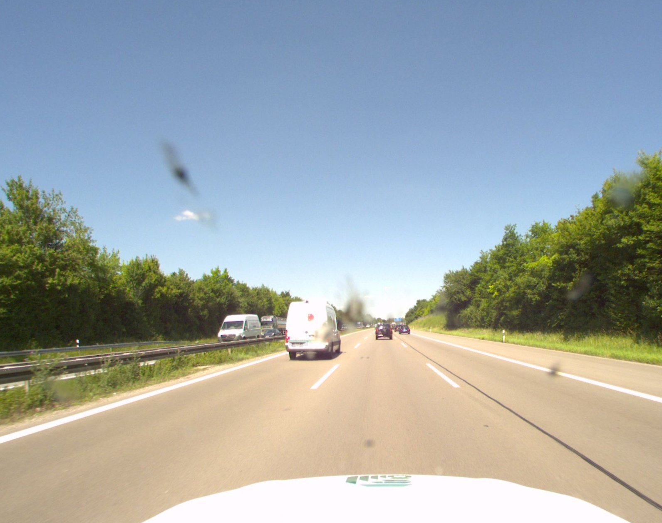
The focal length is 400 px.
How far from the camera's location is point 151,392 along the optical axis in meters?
9.65

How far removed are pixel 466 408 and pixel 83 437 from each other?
5909 millimetres

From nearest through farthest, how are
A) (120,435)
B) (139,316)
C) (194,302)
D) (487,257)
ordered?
(120,435) < (139,316) < (487,257) < (194,302)

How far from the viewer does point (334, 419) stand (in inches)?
246

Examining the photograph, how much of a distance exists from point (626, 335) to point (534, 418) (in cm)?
1976

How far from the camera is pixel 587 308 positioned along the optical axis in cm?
2484

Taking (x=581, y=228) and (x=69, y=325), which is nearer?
(x=581, y=228)

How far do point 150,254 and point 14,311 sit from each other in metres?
21.6

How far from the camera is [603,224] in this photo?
20739 mm

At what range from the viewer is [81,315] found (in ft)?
139

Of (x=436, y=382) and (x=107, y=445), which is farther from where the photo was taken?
(x=436, y=382)

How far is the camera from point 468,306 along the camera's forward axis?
62.7 metres

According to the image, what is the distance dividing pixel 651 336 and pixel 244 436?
70.4 ft

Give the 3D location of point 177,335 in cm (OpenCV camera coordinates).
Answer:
(-2224, 1100, 6138)

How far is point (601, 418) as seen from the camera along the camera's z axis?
18.4 feet

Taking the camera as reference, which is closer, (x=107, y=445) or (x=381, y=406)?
(x=107, y=445)

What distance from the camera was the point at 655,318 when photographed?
59.8 ft

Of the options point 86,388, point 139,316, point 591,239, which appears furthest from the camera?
point 139,316

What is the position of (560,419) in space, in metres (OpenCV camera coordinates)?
(3.62, 2.42, 5.72)

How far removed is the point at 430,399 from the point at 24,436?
667 centimetres

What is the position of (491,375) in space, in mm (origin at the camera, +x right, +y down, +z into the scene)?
(4740, 3273, 11075)

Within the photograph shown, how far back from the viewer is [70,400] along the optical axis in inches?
354

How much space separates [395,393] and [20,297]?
3846cm
